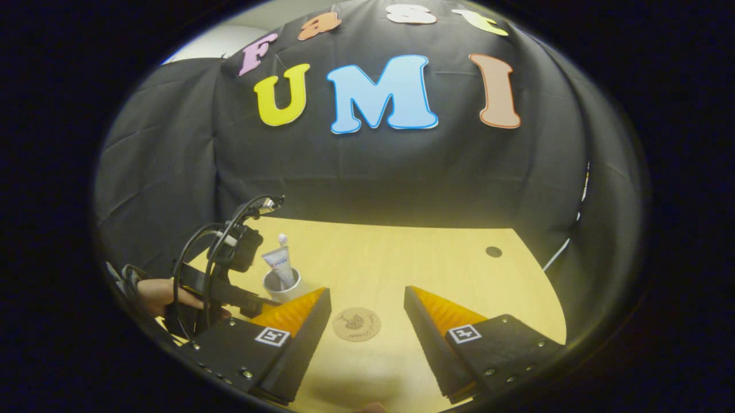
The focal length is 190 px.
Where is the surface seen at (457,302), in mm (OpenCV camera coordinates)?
(194, 222, 321)

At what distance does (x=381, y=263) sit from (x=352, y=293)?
129mm

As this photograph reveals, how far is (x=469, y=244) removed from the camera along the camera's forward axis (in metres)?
0.50

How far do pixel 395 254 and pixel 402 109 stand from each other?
1.597 feet

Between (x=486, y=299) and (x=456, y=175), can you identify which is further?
(x=456, y=175)

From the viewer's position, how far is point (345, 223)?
2.219 feet

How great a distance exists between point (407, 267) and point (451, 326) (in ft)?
1.25

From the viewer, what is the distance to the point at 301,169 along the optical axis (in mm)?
692

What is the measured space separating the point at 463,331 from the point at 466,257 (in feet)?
1.48

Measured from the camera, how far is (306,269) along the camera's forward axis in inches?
17.97

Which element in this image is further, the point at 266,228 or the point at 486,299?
the point at 266,228

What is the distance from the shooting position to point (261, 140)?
687 millimetres

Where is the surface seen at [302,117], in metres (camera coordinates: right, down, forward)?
(-0.250, -0.413, 0.598)

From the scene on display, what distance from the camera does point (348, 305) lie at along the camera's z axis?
13.63 inches

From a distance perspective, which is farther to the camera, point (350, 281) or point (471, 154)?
point (471, 154)

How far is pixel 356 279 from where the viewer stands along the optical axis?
422mm

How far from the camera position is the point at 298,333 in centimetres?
7.6

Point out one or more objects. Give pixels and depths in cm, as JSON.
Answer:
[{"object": "coaster", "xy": [356, 324], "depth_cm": 29.7}]
